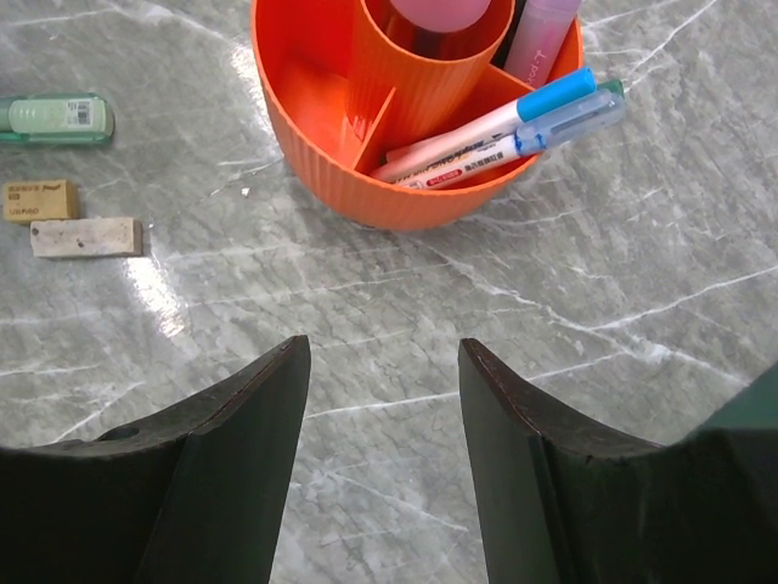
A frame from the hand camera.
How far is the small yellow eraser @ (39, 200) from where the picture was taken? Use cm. 26.1
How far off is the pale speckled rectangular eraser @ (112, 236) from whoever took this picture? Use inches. 10.4
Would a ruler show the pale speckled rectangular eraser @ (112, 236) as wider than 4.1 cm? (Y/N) N.
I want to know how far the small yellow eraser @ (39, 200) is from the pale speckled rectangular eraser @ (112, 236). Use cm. 4.3
